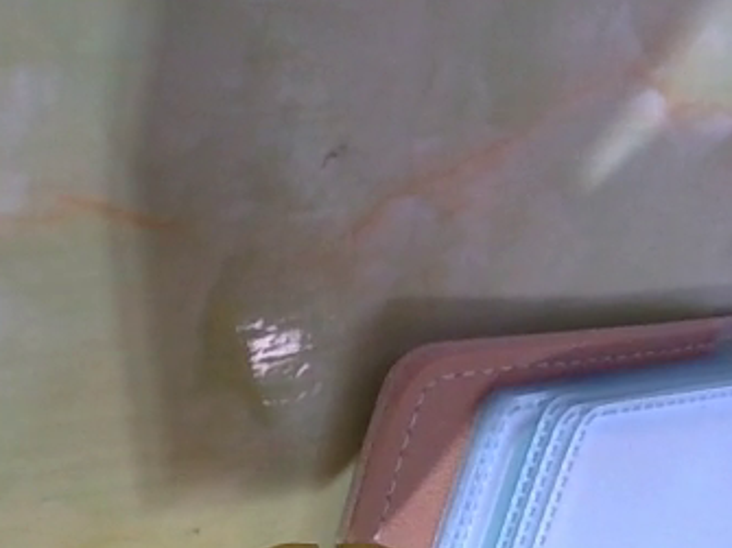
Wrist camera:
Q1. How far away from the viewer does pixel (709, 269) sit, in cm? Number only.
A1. 12.4

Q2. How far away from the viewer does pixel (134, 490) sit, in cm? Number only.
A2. 8.3

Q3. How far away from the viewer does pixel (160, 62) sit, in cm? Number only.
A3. 6.7

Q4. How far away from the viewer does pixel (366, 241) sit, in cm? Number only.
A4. 8.7

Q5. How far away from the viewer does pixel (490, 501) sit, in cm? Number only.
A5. 10.2

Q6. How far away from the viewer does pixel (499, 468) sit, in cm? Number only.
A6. 10.0

